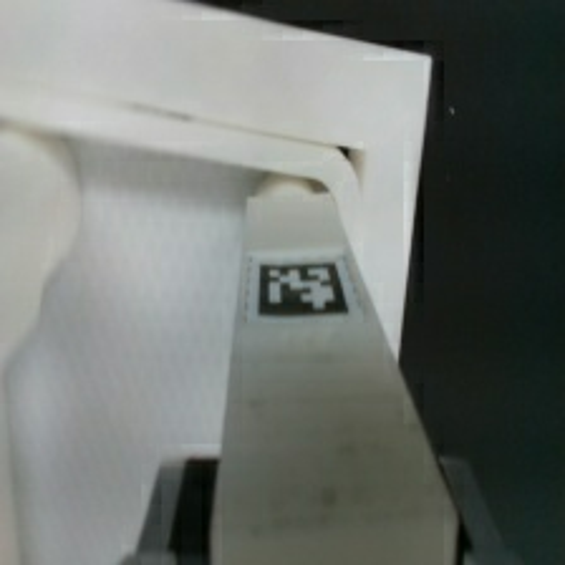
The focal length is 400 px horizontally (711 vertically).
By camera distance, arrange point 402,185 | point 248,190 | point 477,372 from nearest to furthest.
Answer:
1. point 402,185
2. point 248,190
3. point 477,372

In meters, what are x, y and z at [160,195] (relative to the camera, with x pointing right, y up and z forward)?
(-0.054, 0.020, 0.169)

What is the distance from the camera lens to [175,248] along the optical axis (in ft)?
0.570

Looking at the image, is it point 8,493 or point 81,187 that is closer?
point 81,187

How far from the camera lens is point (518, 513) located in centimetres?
21.0

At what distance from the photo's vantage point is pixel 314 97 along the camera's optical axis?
14.1 cm

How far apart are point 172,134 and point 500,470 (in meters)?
0.183

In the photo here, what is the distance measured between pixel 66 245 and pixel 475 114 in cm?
17.4

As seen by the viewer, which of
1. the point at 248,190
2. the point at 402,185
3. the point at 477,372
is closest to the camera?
the point at 402,185

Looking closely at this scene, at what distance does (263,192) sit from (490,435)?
0.445 feet

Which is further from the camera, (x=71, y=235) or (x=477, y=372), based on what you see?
(x=477, y=372)

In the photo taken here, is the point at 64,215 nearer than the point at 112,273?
Yes

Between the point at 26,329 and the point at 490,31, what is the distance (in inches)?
7.50

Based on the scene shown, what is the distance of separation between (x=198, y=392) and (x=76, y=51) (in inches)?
3.70

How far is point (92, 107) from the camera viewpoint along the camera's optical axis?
137 mm

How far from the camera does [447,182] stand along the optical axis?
0.177m

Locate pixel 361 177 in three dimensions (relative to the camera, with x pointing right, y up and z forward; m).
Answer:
(0.028, 0.021, 0.148)

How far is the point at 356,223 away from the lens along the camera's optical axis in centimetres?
15.0

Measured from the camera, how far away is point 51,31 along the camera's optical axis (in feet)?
0.432

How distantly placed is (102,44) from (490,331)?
0.179 metres

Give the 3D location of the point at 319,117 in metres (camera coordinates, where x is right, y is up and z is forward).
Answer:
(0.012, 0.032, 0.143)

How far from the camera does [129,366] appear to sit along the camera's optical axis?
182 millimetres

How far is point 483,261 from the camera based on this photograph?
185 mm
